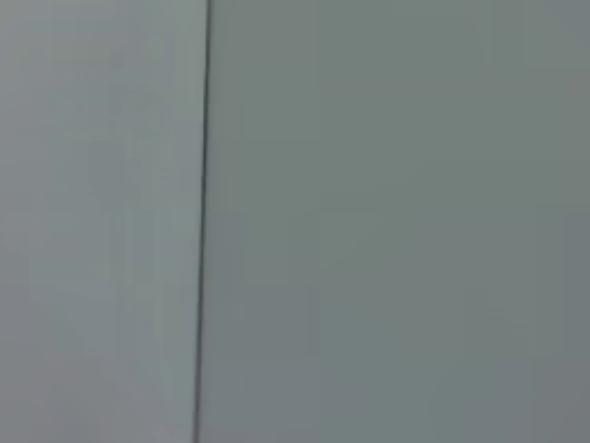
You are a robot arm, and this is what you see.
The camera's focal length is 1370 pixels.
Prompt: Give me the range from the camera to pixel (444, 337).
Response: Its depth is about 35.3 inches.

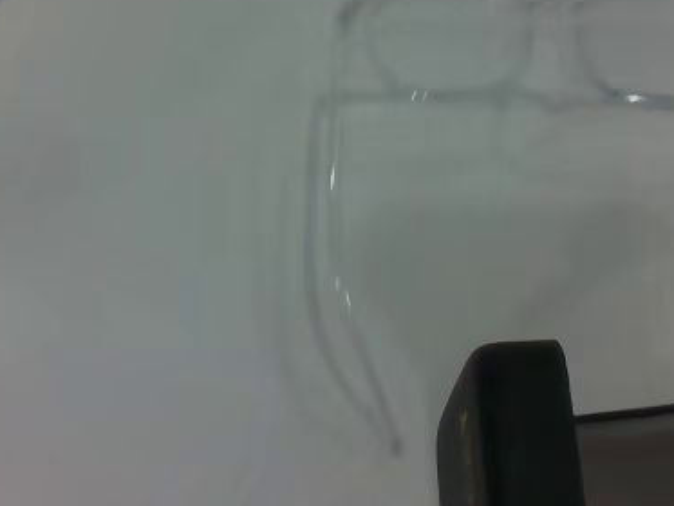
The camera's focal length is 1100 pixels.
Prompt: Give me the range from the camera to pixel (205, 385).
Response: Its depth is about 15.4 inches.

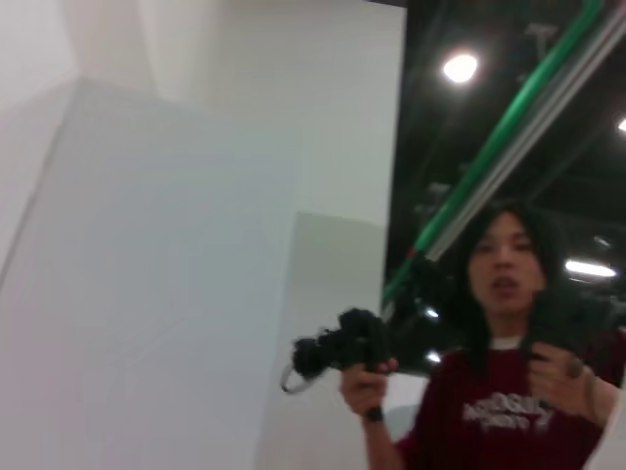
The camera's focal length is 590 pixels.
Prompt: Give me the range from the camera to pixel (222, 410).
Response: Its depth is about 32.8 inches.

